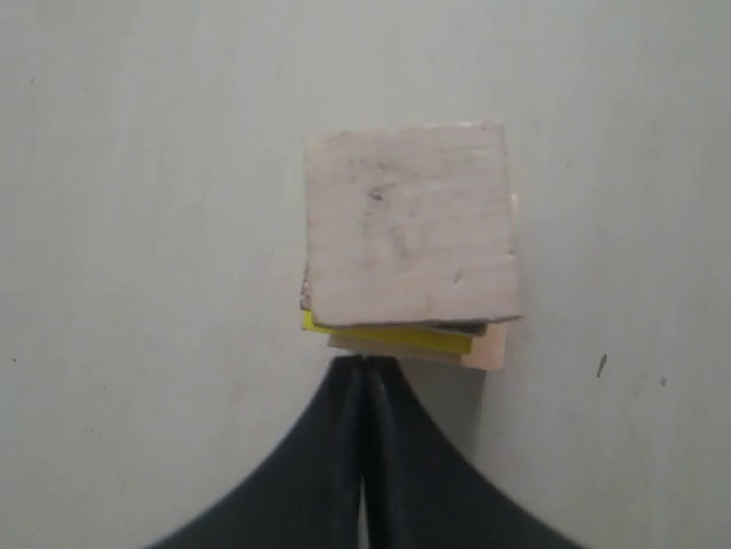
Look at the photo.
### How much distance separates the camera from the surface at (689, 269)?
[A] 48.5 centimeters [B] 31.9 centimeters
B

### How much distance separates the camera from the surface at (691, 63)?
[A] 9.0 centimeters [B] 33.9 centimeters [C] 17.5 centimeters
B

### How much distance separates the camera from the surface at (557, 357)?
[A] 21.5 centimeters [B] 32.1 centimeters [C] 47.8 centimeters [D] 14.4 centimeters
B

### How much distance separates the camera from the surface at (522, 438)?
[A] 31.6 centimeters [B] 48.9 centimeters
A

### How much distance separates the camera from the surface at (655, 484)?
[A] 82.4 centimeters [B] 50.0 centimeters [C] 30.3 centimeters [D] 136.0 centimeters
C

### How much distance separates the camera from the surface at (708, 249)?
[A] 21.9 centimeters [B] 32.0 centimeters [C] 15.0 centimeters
B

